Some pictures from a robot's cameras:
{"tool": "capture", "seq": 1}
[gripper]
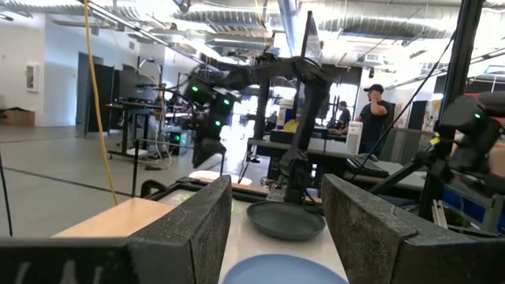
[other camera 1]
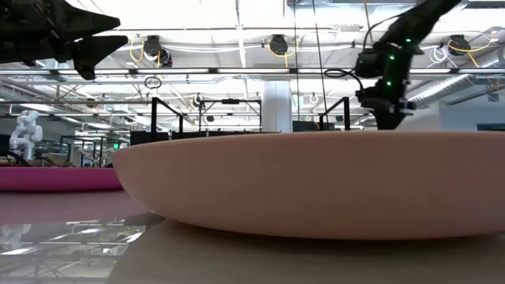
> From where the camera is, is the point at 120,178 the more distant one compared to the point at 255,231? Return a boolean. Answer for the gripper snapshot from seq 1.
true
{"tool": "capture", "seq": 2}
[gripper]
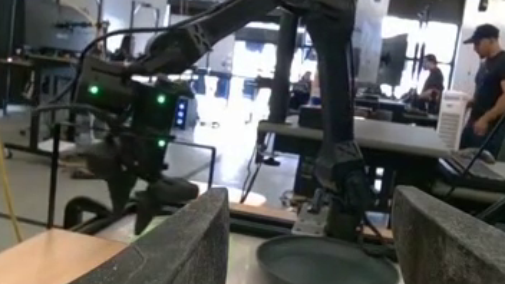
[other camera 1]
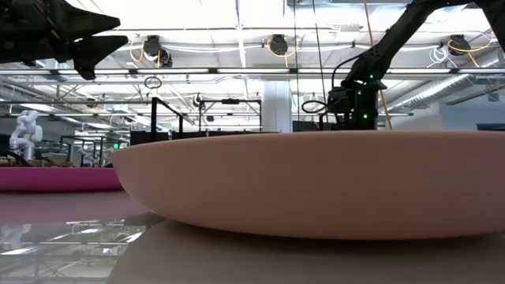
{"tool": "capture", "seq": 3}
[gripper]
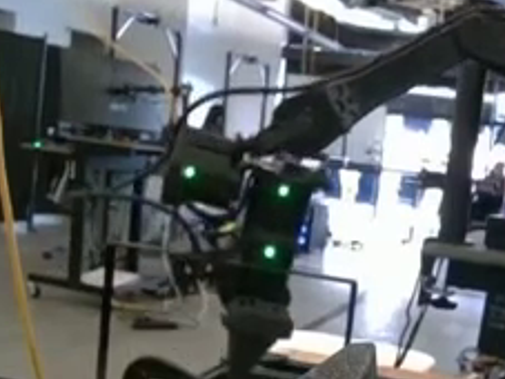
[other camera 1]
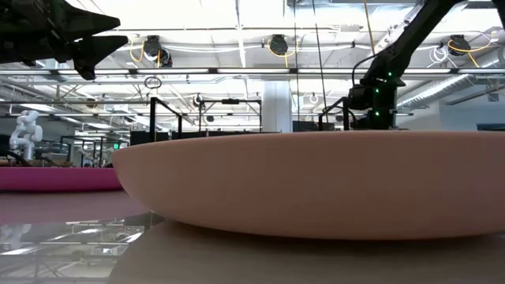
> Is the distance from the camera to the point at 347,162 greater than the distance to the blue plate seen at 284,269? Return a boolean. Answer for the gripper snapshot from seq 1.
true
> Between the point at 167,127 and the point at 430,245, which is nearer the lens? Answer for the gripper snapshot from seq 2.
The point at 430,245.
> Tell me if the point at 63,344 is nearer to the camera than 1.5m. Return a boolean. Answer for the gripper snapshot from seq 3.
false
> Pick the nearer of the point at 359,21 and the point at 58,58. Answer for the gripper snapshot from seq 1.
The nearer one is the point at 359,21.
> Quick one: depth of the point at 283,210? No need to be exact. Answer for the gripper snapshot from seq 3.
The camera is 0.7m from the point at 283,210.
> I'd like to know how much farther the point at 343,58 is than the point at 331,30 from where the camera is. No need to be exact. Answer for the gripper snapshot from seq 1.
Looks like 1.5m.
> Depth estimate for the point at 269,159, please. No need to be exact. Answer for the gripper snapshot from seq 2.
Roughly 1.3m.
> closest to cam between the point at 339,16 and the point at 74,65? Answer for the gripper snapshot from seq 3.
That's the point at 74,65.
